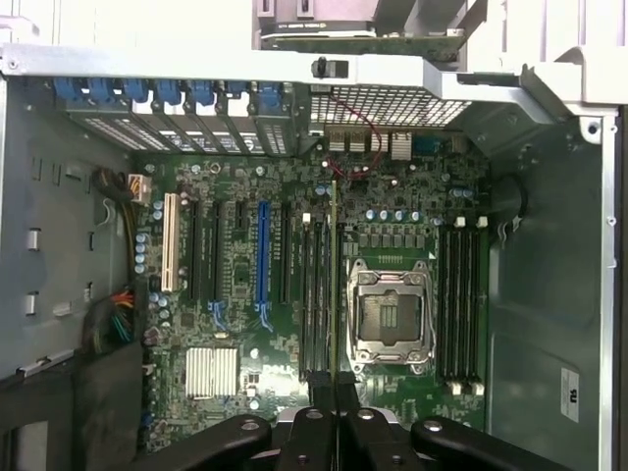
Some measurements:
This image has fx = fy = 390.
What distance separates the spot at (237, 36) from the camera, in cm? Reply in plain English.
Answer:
Looking through the camera, the spot at (237, 36) is about 37.2 centimetres away.
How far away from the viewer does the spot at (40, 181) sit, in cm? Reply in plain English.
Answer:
From where the picture was taken, the spot at (40, 181) is about 23.3 centimetres away.
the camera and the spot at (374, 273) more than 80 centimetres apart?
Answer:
No.
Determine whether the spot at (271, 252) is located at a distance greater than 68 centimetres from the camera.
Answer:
No.
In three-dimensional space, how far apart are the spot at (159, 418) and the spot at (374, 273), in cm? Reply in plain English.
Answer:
The spot at (159, 418) and the spot at (374, 273) are 23.4 centimetres apart.
